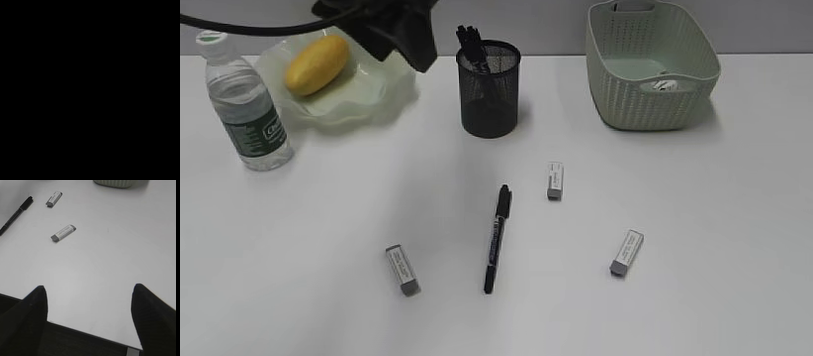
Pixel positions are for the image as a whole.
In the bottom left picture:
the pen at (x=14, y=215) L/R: Left.
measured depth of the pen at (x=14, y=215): 45cm.
